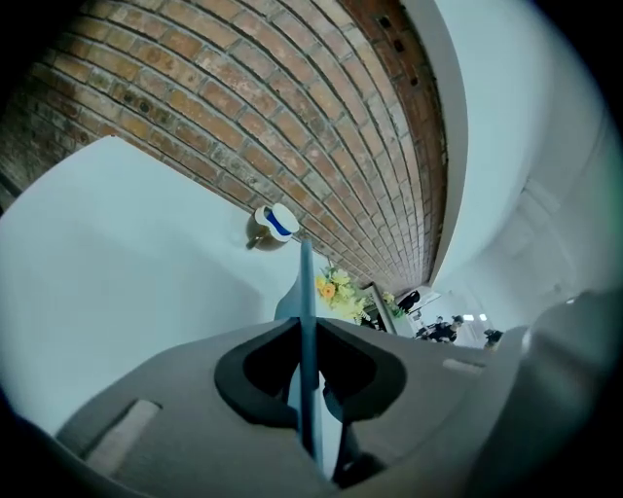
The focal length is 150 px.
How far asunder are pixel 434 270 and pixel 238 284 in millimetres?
2244

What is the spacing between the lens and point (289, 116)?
29.7 centimetres

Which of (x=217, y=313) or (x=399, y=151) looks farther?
(x=399, y=151)

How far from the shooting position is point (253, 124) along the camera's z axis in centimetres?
29.0

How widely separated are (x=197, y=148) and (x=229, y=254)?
12.28 inches

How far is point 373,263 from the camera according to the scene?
1.02 meters

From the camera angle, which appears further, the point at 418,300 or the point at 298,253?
the point at 418,300

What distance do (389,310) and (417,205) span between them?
1.01m

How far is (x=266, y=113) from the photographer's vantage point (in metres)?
0.28

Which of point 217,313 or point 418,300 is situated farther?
point 418,300

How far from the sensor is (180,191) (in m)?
0.22

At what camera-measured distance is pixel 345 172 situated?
455mm

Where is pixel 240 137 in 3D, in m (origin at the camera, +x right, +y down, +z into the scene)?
(-0.172, -0.279, 0.307)

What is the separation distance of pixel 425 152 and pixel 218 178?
0.76 metres

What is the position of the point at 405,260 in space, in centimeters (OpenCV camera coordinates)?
(86.0, 12.3, 116.0)

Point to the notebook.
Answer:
(306, 291)

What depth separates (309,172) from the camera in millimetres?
430

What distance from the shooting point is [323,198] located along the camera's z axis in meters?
0.52
